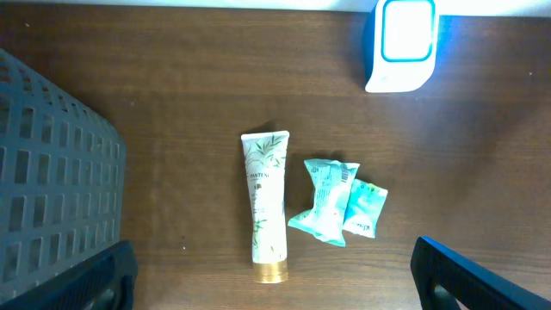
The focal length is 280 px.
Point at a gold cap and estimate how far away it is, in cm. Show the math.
Location: (270, 272)
Opposite edges: (254, 274), (287, 271)
Size in pixels = sqrt((287 - 254)**2 + (274 - 271)**2) = 33 px
Real size ~ 4.5 cm
Depth = focal length * real size / size in pixels = 280 * 4.5 / 33 = 38.2 cm
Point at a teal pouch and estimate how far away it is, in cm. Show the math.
Location: (318, 220)
Opposite edges: (316, 237), (329, 160)
Size in pixels = sqrt((329 - 316)**2 + (237 - 160)**2) = 78 px
Real size ~ 11.2 cm
Depth = focal length * real size / size in pixels = 280 * 11.2 / 78 = 40.2 cm
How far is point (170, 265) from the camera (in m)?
0.418
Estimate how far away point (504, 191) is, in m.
0.441
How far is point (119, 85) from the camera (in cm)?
45.1
